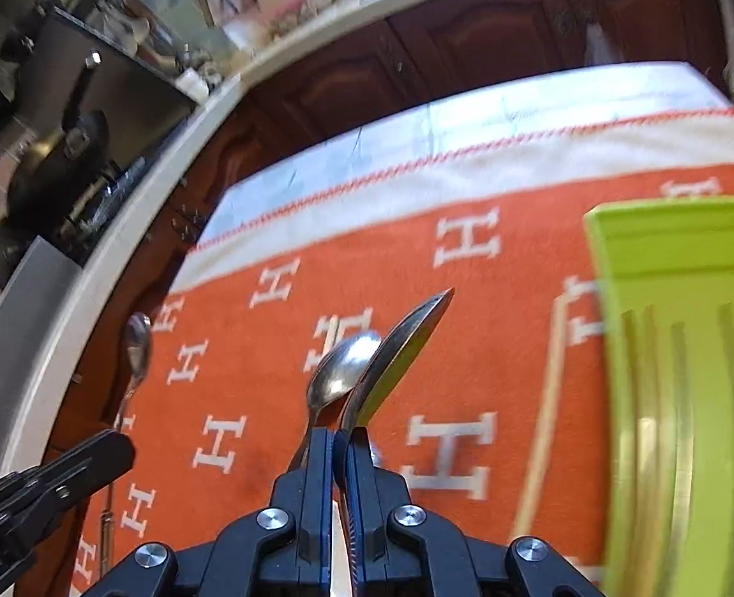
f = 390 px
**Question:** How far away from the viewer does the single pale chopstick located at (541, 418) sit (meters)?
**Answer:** 0.170 meters.

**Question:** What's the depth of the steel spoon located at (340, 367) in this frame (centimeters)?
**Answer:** 23.9 centimeters.

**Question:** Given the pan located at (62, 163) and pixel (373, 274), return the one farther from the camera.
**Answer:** The pan located at (62, 163).

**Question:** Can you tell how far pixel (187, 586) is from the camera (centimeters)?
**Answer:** 5.2 centimeters.

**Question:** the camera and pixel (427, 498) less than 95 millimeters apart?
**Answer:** Nope.

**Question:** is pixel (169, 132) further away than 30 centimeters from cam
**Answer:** Yep.

